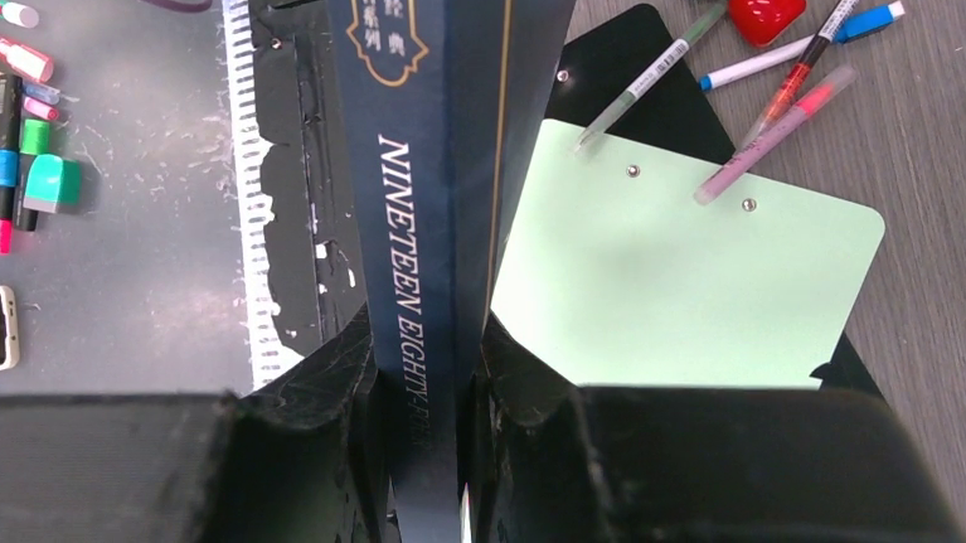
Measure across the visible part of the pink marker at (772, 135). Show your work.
True size ≈ 12.0 cm
Endpoints: (696, 201), (852, 68)
Size in the image = √((852 - 696)² + (201 - 68)²) = 205 px
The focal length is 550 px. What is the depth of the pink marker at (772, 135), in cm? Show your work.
Distance from the camera = focal length × true size / size in the image = 550 × 12.0 / 205 = 32.2 cm
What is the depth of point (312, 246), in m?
0.434
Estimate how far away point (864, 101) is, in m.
0.331
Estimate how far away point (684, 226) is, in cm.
34.8
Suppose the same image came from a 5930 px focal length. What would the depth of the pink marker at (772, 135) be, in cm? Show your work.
Distance from the camera = focal length × true size / size in the image = 5930 × 12.0 / 205 = 347.1 cm
